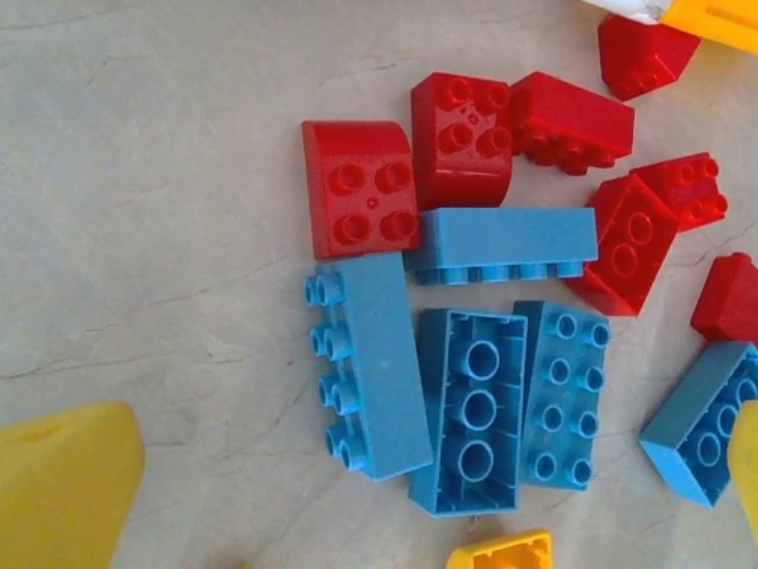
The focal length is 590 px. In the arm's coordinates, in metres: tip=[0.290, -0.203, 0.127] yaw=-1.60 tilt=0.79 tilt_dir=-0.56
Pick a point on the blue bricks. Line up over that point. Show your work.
Blue bricks: at (477, 411)
Spot straight below the gripper: (275, 382)
Offset right in the picture: about 0.063 m
Offset up in the picture: about -0.010 m
Picture right, in the arm's axes = (cos(yaw), sin(yaw)) = (cos(-1.60), sin(-1.60)) = (-0.029, -1.000)
Picture up, in the arm's axes = (-sin(yaw), cos(yaw)) = (1.000, -0.029)
Move = offset right * picture right + offset up * picture up = 0.063 * (-0.029, -1.000) + (-0.010) * (1.000, -0.029) = (-0.012, -0.063) m
Target = tip + move = (0.290, -0.203) + (-0.012, -0.063) = (0.278, -0.266) m
Length of the move = sqrt((-0.012)^2 + (-0.063)^2) = 0.064 m
Lined up to begin with (within 0.02 m)? 0.064 >= 0.02, so no
